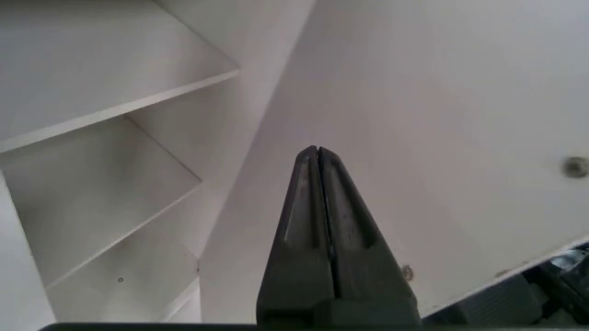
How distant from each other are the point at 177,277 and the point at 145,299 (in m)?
0.072

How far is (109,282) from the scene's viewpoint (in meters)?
0.606

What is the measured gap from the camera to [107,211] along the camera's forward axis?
0.473 meters

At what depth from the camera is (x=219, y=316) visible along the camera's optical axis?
24.98 inches

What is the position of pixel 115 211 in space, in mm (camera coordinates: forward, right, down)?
(479, -289, 69)

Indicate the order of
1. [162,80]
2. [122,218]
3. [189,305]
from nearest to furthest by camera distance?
1. [162,80]
2. [122,218]
3. [189,305]

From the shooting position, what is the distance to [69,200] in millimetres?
457

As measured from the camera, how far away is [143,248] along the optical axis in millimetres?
662

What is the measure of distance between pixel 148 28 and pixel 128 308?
534mm

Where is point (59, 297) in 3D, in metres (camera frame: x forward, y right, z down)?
(0.554, -0.442, 0.241)

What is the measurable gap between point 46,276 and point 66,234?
59 millimetres

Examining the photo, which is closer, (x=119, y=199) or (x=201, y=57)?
(x=201, y=57)

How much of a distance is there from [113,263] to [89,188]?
23.6cm

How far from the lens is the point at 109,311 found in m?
0.577

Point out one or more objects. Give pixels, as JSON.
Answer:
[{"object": "shelves", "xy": [111, 101]}]

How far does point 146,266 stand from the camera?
64.6 cm

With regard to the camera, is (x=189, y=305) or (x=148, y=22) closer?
(x=148, y=22)

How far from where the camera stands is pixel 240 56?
38.6 centimetres
